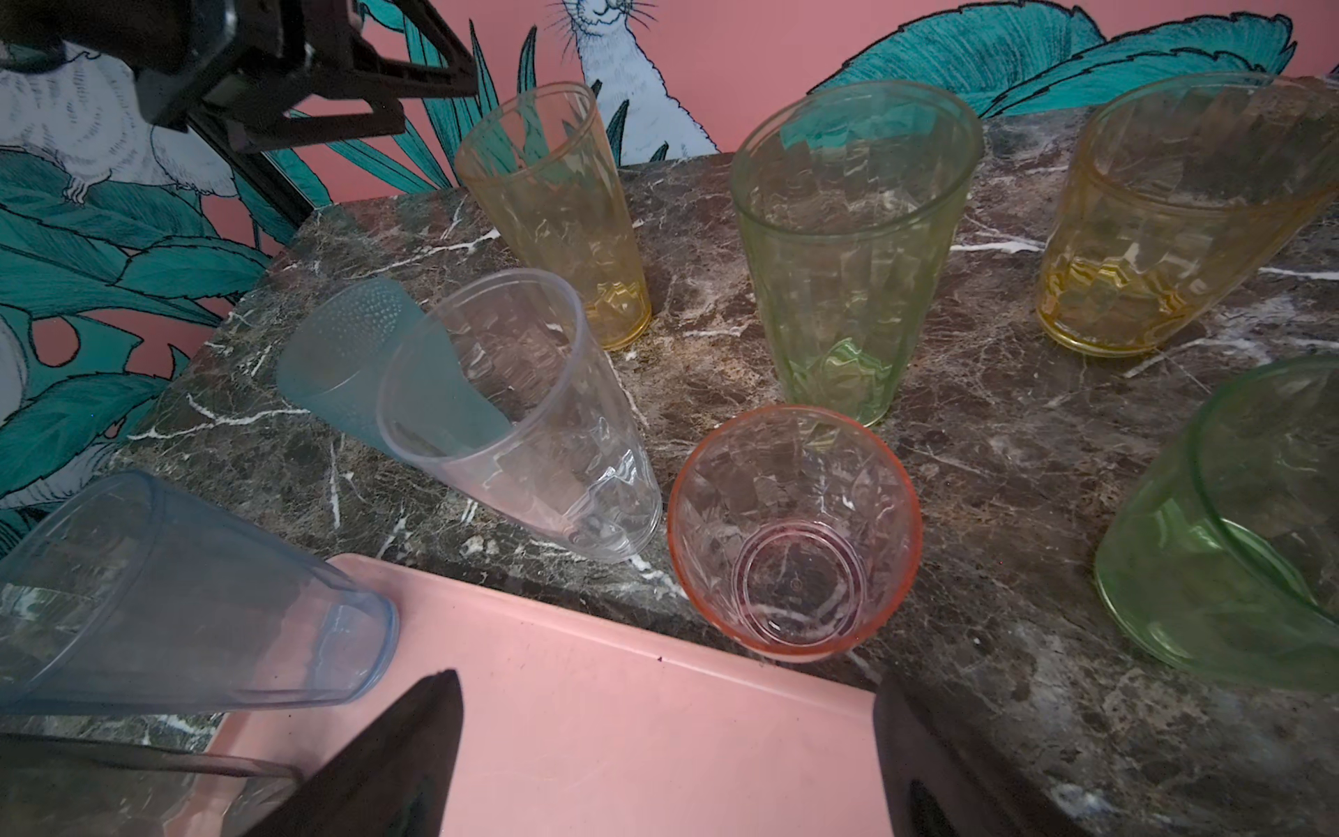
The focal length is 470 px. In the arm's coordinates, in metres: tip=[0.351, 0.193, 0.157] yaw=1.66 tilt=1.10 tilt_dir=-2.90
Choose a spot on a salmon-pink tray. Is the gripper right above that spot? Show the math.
Salmon-pink tray: at (630, 730)
Spot straight below the gripper: (752, 747)
Gap right in the image ≈ -0.057 m
Gap up in the image ≈ 0.008 m
Image right, in the arm's axes = (cos(yaw), sin(yaw)) = (cos(1.66), sin(1.66)) = (-0.089, 0.996)
Image up, in the arm's axes = (-sin(yaw), cos(yaw)) = (-0.996, -0.089)
Move = gap right · image right + gap up · image up = -0.057 · (-0.089, 0.996) + 0.008 · (-0.996, -0.089) = (-0.003, -0.057) m
Goal = tip + move = (0.351, 0.193) + (-0.003, -0.057) = (0.348, 0.136) m
Distance to move = √((-0.003)² + (-0.057)²) = 0.057 m
Lined up (within 0.02 m)? 0.057 ≥ 0.02, so no
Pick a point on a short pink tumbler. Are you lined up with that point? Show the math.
Short pink tumbler: at (820, 585)
Spot straight below the gripper: (752, 747)
Gap right in the image ≈ 0.041 m
Gap up in the image ≈ 0.062 m
Image right, in the arm's axes = (cos(yaw), sin(yaw)) = (cos(1.66), sin(1.66)) = (-0.089, 0.996)
Image up, in the arm's axes = (-sin(yaw), cos(yaw)) = (-0.996, -0.089)
Move = gap right · image right + gap up · image up = 0.041 · (-0.089, 0.996) + 0.062 · (-0.996, -0.089) = (-0.065, 0.035) m
Goal = tip + move = (0.351, 0.193) + (-0.065, 0.035) = (0.286, 0.228) m
Distance to move = √((-0.065)² + 0.035²) = 0.074 m
Lined up (within 0.02 m)? 0.074 ≥ 0.02, so no
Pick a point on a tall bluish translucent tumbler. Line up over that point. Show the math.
Tall bluish translucent tumbler: at (164, 608)
Spot straight below the gripper: (752, 747)
Gap right in the image ≈ -0.193 m
Gap up in the image ≈ 0.038 m
Image right, in the arm's axes = (cos(yaw), sin(yaw)) = (cos(1.66), sin(1.66)) = (-0.089, 0.996)
Image up, in the arm's axes = (-sin(yaw), cos(yaw)) = (-0.996, -0.089)
Move = gap right · image right + gap up · image up = -0.193 · (-0.089, 0.996) + 0.038 · (-0.996, -0.089) = (-0.021, -0.196) m
Goal = tip + move = (0.351, 0.193) + (-0.021, -0.196) = (0.330, -0.003) m
Distance to move = √((-0.021)² + (-0.196)²) = 0.197 m
Already lined up (within 0.02 m)? 0.197 ≥ 0.02, so no
